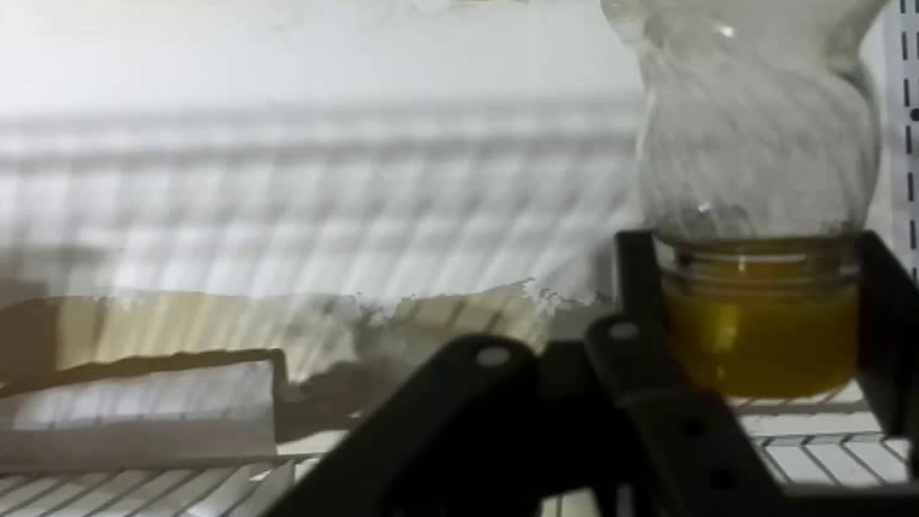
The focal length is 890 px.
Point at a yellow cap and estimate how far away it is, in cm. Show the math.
Pixel: (761, 340)
Opposite edges: (758, 399), (761, 240)
Size in the image = √((761 − 758)² + (399 − 240)²) = 159 px
Real size ≈ 2.7 cm
Depth = focal length × real size ÷ size in the image = 890 × 2.7 ÷ 159 = 15.1 cm
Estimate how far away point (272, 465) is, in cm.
57.8
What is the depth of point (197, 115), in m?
0.607
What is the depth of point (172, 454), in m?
0.564
